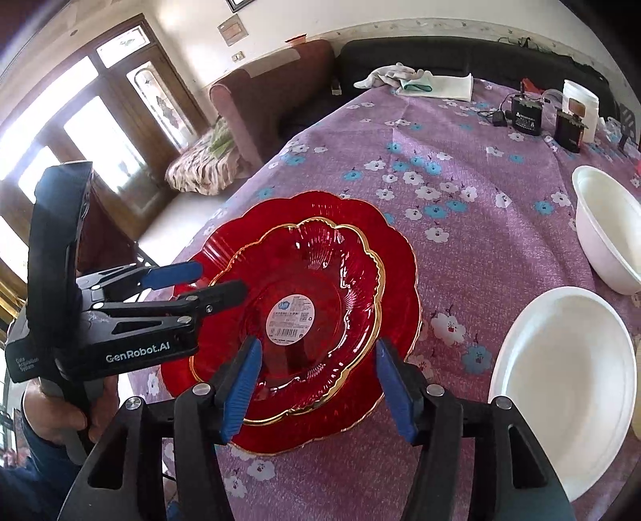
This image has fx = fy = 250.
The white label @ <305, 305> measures 1.7 inches across.
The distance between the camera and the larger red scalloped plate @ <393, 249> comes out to 6.0 inches.
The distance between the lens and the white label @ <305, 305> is 7.5 inches.
